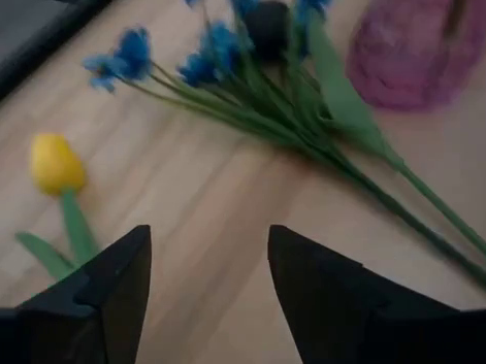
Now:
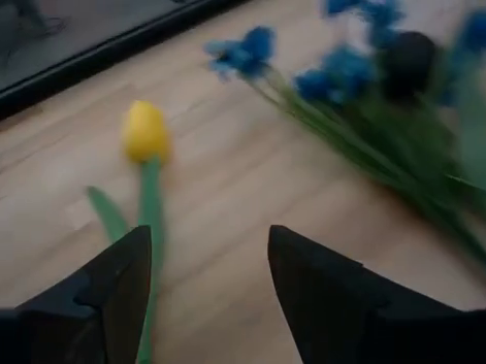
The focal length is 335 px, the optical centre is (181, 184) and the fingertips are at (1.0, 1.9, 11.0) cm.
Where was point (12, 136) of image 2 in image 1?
out of view
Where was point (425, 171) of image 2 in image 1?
[304, 123]
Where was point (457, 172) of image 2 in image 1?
[329, 115]
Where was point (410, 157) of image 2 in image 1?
[290, 114]
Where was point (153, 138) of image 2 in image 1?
[64, 168]
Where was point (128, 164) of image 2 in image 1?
[47, 199]
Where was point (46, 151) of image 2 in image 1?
out of view
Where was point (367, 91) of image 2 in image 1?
[242, 61]
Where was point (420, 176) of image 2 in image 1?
[300, 129]
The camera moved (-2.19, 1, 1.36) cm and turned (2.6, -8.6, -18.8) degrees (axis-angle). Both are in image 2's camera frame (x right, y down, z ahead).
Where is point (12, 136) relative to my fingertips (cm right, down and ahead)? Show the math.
Match in image 1: out of view, so can't triangulate
Depth: about 28.1 cm
Right of the camera = (x - centre x) * depth / focal length = (12 - 181) * 28.1 / 335 = -14.2 cm
Down from the camera = (y - centre y) * depth / focal length = (136 - 184) * 28.1 / 335 = -4.0 cm
Offset = (right, down, depth) - fingertips = (-14.2, -4.0, 28.1) - (1.0, 1.9, 11.0) = (-15.2, -5.9, 17.1) cm
Is that point where the fingertips would close? no
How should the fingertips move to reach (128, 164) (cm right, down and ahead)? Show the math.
Match in image 1: (47, 199)
Lens distortion: small
Without the rotation = (47, 199) rotated by (-2.6, 8.6, 18.8) degrees = (101, 179)
Parallax in x = 101 - 128 = -27 px
Pixels from centre = 101 - 181 = -80 px
Depth = (focal length * move right - pixels from centre * move ahead) / parallax = (335 * (-2.19) - (-80) * 1.36) / (-27) = (-733.65 - (-108.8)) / (-27) = -624.85 / (-27) = 23.1 cm
Right of the camera = (x - centre x) * depth / focal length = (128 - 181) * 23.1 / 335 = -3.7 cm
Down from the camera = (y - centre y) * depth / focal length = (164 - 184) * 23.1 / 335 = -1.4 cm
Offset = (right, down, depth) - fingertips = (-3.7, -1.4, 23.1) - (1.0, 1.9, 11.0) = (-4.7, -3.3, 12.1) cm
Is that point where the fingertips would close? no
